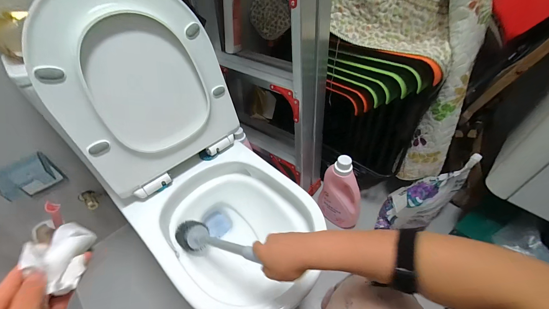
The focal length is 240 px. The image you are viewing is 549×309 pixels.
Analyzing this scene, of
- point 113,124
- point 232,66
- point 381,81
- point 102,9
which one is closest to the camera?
point 102,9

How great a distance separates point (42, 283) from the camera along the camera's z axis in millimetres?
235

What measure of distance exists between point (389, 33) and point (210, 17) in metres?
0.549

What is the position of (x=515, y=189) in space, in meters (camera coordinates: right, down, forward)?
(0.668, 0.097, 0.661)

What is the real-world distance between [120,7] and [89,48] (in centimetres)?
10.1

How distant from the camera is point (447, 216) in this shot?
98.0 centimetres

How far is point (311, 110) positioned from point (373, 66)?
8.63 inches

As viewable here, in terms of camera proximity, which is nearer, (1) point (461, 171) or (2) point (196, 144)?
(2) point (196, 144)

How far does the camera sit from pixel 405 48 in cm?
64.5

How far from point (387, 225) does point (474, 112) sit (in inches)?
19.65

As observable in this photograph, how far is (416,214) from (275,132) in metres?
0.615

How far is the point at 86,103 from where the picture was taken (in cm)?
47.0

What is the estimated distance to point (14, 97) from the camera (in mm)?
576

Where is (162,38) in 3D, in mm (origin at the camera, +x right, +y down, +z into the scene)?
(-248, -255, 527)

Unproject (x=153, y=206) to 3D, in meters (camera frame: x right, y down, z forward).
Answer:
(-0.306, 0.132, 0.601)

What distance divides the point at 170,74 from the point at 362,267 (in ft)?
1.818

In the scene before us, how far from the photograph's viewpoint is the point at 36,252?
24.9 cm

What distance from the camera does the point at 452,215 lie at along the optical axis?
0.994 metres

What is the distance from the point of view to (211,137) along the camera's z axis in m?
0.676

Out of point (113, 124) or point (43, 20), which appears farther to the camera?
point (113, 124)

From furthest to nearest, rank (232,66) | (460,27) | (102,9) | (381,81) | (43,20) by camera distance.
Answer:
(232,66) > (381,81) > (460,27) > (102,9) > (43,20)

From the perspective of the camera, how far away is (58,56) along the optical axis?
426mm

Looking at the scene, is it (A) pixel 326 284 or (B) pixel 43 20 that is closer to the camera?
(B) pixel 43 20
